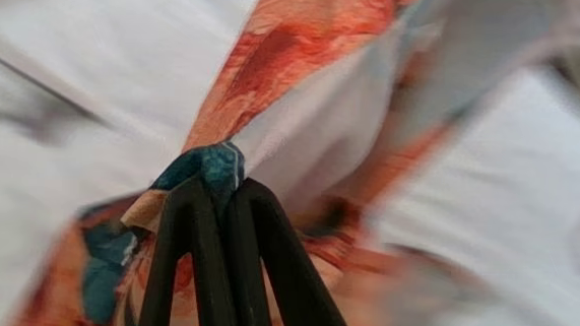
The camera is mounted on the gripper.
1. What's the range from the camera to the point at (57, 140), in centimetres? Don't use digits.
Sixty-five centimetres.
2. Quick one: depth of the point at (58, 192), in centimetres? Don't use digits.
Sixty-one centimetres.
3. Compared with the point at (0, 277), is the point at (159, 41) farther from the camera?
Yes.
